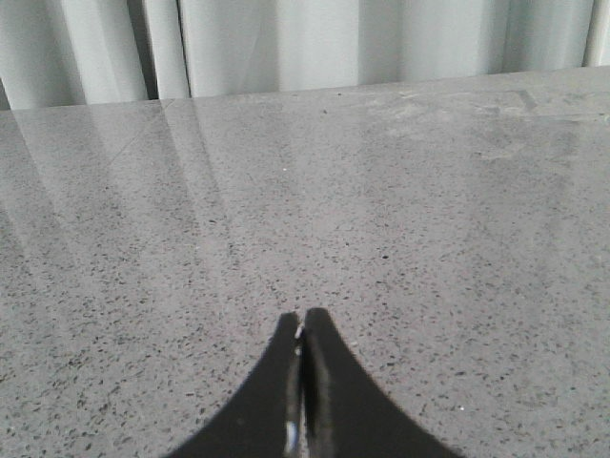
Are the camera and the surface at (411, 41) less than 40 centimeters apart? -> no
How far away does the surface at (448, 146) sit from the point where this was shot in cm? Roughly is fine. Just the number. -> 42
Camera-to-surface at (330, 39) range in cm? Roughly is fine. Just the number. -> 62
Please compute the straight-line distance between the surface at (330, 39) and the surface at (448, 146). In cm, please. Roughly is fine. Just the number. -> 28
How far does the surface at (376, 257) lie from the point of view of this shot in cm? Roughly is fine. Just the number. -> 28
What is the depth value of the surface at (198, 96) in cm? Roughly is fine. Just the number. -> 65
